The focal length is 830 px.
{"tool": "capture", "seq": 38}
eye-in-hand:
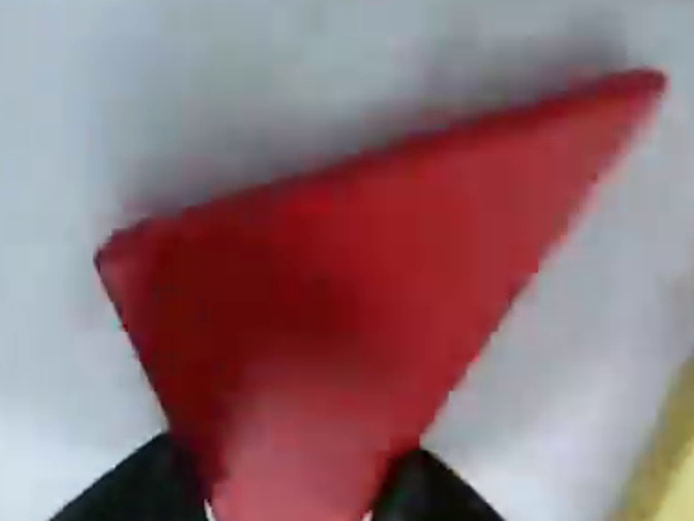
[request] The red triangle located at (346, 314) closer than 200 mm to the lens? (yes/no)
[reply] Yes
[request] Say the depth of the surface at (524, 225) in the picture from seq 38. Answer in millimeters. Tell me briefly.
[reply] Roughly 102 mm from the viewpoint.
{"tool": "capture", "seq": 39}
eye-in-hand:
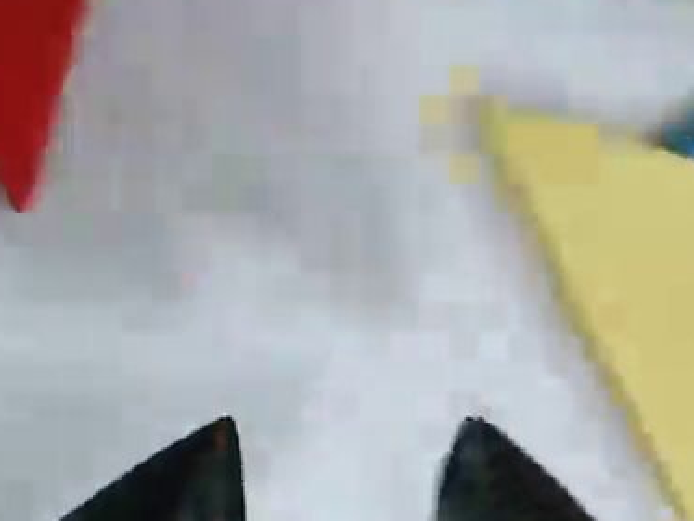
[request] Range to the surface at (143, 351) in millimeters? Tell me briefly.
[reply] 147 mm, roughly.
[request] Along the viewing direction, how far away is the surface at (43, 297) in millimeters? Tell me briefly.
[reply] 144 mm or so.
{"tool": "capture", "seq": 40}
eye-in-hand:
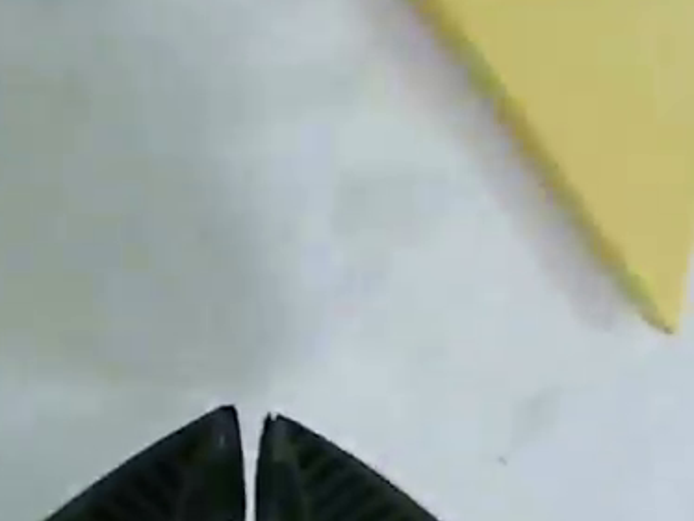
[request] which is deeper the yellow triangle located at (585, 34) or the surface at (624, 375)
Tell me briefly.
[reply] The surface at (624, 375) lies farther out.
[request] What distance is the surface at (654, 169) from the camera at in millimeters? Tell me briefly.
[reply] It's 130 mm away.
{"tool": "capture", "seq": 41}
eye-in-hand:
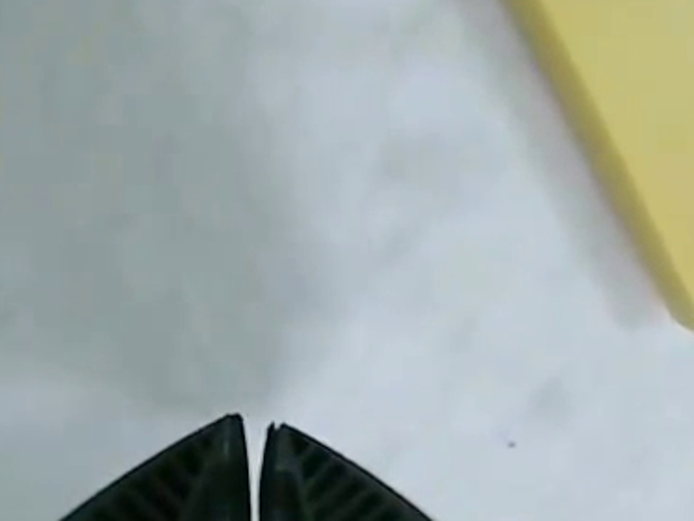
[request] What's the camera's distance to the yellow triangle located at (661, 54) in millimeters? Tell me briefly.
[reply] Close to 121 mm.
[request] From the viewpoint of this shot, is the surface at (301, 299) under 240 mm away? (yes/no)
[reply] Yes
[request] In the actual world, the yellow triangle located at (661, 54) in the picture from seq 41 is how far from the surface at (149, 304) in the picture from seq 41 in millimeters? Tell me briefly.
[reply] It comes to 81 mm.
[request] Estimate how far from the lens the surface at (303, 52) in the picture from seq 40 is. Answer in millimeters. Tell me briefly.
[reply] 127 mm.
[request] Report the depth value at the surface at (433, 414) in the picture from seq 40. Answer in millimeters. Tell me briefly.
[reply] About 141 mm.
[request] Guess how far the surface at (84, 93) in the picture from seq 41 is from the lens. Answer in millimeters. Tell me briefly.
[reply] It's 119 mm away.
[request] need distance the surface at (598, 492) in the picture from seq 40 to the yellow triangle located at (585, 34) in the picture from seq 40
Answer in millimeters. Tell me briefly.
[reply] About 78 mm.
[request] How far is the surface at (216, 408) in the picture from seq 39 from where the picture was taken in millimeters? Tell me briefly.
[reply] Maybe 151 mm.
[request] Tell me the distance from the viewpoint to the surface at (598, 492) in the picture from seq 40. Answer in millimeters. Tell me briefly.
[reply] It's about 149 mm away.
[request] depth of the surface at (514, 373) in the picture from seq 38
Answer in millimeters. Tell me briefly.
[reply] It's about 114 mm away.
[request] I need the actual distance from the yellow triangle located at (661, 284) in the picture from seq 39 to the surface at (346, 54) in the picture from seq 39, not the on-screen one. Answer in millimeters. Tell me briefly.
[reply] Looks like 66 mm.
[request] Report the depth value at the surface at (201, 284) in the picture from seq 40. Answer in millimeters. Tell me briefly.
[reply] Depth: 131 mm.
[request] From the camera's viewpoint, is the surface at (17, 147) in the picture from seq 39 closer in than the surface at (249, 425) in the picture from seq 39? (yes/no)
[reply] Yes
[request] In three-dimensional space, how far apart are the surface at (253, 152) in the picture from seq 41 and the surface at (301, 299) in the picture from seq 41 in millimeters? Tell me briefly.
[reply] My estimate is 24 mm.
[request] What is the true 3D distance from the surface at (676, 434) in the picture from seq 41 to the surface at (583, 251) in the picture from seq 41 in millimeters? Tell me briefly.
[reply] Roughly 38 mm.
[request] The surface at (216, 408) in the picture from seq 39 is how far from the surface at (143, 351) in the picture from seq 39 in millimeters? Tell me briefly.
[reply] approx 17 mm
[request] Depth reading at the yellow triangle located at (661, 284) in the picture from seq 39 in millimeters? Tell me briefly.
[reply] Around 147 mm.
